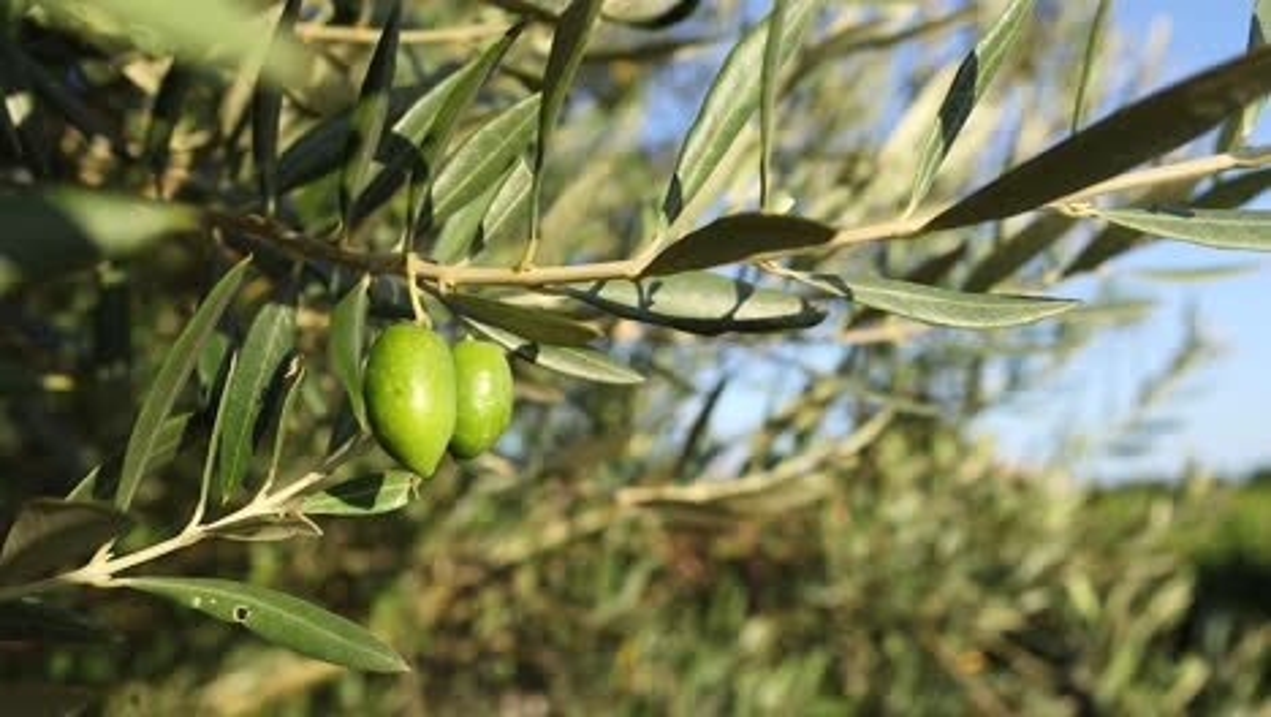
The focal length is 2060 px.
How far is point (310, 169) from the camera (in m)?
0.444
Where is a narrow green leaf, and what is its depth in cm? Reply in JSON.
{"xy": [281, 620], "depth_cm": 36.6}
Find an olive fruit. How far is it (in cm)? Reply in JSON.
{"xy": [411, 395], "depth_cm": 34.0}
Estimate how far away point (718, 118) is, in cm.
37.9
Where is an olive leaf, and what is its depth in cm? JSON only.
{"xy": [941, 302], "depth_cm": 36.9}
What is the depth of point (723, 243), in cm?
33.0
